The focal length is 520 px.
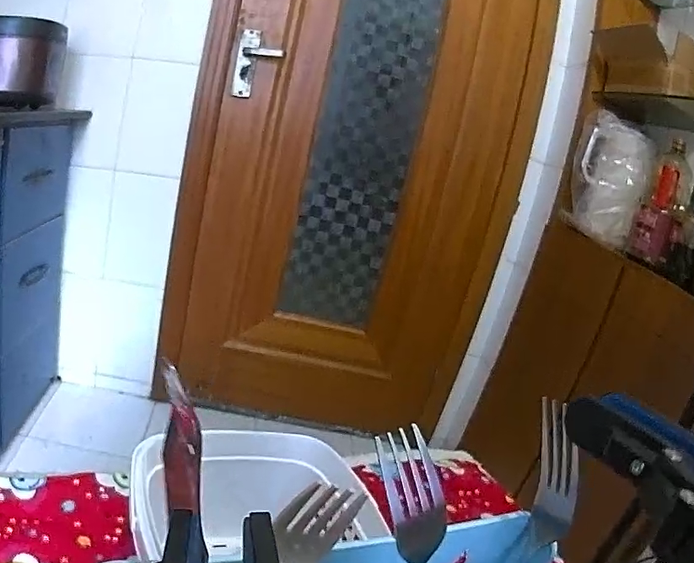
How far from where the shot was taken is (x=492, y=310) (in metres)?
1.463

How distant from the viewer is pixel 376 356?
1469mm

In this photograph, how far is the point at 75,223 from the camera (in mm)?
1226

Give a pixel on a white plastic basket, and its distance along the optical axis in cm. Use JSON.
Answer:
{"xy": [237, 468], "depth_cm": 29.9}

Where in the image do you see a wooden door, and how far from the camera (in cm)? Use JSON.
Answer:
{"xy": [363, 152], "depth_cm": 130.8}

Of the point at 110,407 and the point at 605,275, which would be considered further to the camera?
the point at 110,407

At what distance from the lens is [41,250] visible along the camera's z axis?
107.3cm

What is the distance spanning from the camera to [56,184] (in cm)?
108.1

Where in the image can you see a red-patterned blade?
(182, 455)

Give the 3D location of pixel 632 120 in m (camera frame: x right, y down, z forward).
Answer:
(0.737, -0.437, 1.143)

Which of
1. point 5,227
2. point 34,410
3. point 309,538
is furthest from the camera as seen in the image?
point 34,410

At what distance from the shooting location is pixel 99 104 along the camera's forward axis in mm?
1151

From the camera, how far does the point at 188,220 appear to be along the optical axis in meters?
1.274

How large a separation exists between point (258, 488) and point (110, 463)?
98.5cm

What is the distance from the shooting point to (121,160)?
1.205 metres

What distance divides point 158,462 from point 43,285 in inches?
41.88

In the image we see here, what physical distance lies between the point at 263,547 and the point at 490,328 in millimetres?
1444

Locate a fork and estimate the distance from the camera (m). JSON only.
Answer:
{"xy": [557, 480], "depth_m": 0.200}

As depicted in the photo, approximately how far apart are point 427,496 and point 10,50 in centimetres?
108.0

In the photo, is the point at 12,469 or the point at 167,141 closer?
the point at 12,469

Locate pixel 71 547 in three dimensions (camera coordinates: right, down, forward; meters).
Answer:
(-0.167, 0.162, 0.258)
